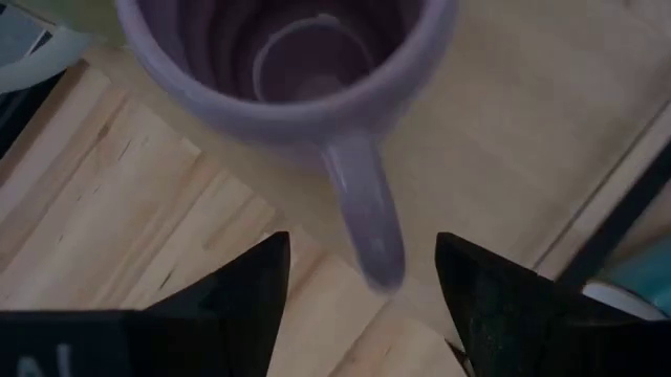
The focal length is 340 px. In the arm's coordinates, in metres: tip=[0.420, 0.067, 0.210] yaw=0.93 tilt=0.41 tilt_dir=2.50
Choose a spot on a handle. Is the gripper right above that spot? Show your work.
Handle: pixel (57, 56)
Going straight down, the gripper lands at: (358, 235)
Gap right in the picture ≈ -0.130 m
Gap up in the picture ≈ 0.081 m
Picture right, in the arm's axes = (cos(yaw), sin(yaw)) = (cos(0.93), sin(0.93)) = (0.598, 0.802)
Picture up, in the arm's axes = (-sin(yaw), cos(yaw)) = (-0.802, 0.598)
Move = gap right × picture right + gap up × picture up = -0.130 × (0.598, 0.802) + 0.081 × (-0.802, 0.598) = (-0.143, -0.056) m
Goal = tip + move = (0.420, 0.067) + (-0.143, -0.056) = (0.277, 0.011) m
Length of the move = √((-0.143)² + (-0.056)²) = 0.154 m
Lined up (within 0.02 m)? 0.154 ≥ 0.02, so no
